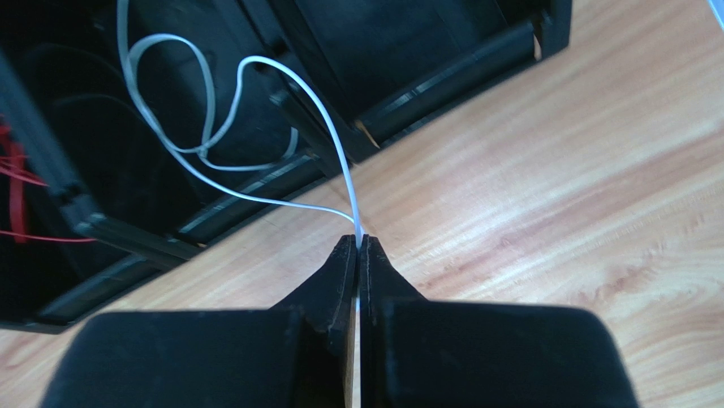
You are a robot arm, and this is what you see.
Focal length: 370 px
how far is the point at (131,46) from the black bin located at (442,81) in real life
=> about 20.7cm
Quick one: the point at (573,310) or the black bin located at (442,81), which is farther out from the camera?
=> the black bin located at (442,81)
Which is more close to camera, the point at (706,240) or the point at (50,321)?
=> the point at (706,240)
i need the depth for the point at (501,263)
=> about 22.7cm
Camera-to-point at (459,160) range?
=> about 22.1cm
Estimate the distance between the camera and the point at (131,46).
=> about 24.0cm
Looking at this photo, what's the depth of the point at (258,242)?
=> about 25.0cm
What's the as-the-crow-flies distance from the point at (459,160) to the point at (573,310)?
=> about 19.4cm
